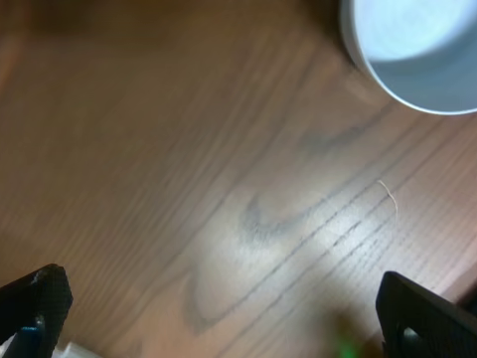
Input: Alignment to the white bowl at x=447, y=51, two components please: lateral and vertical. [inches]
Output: right: 5.7 and up: 2.4
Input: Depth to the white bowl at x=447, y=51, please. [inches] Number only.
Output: 8.0
